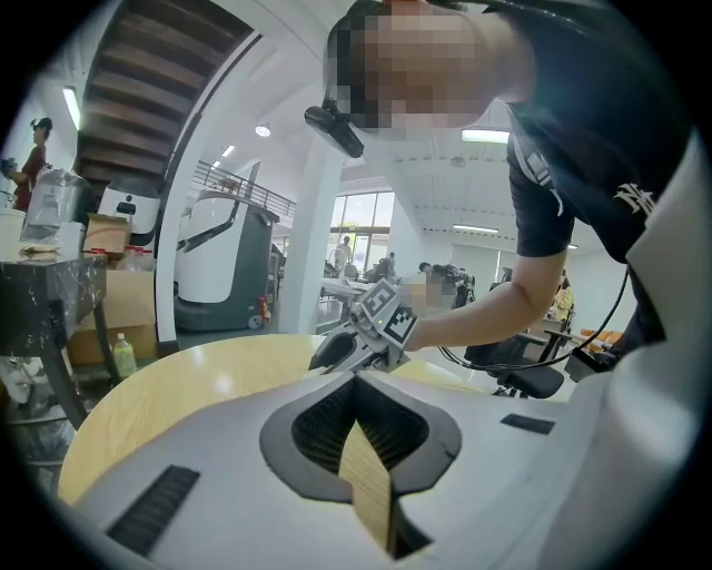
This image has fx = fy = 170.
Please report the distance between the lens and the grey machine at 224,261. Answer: Along the camera's viewing axis, the grey machine at 224,261 is 1.02 m out.
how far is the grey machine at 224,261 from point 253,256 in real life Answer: In the real scene, point 253,256 and the grey machine at 224,261 are separated by 0.23 m, point to point.
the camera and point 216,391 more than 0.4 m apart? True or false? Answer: False
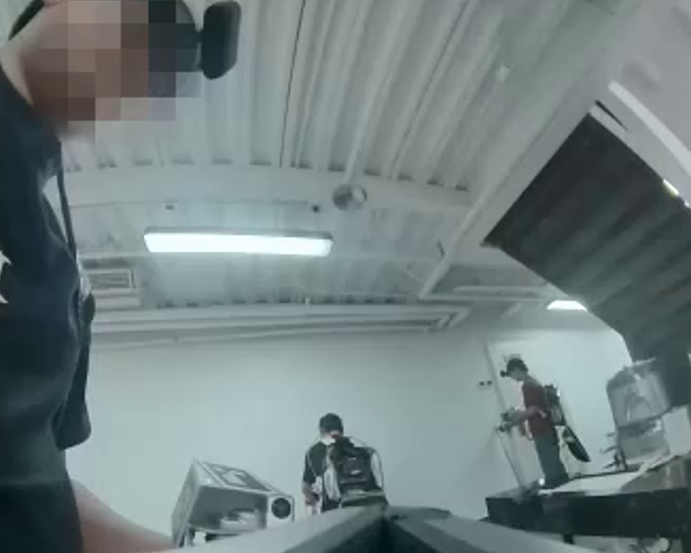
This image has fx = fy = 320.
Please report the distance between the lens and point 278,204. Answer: Along the camera's viewing axis, point 278,204 is 2.30 m out.
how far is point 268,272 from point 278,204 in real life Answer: In the real scene, point 278,204 and point 268,272 are separated by 0.80 m, point to point.
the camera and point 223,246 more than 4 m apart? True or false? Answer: False
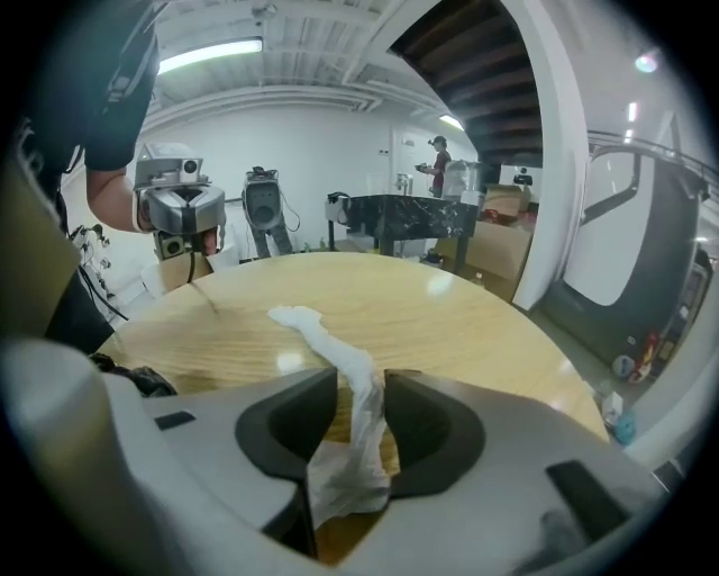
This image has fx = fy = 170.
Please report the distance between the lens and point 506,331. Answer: Along the camera's viewing axis, point 506,331 is 0.14 m out.
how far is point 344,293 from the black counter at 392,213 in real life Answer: In the real scene, the black counter at 392,213 and point 344,293 are separated by 0.40 m, point to point.
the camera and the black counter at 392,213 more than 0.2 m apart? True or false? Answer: True
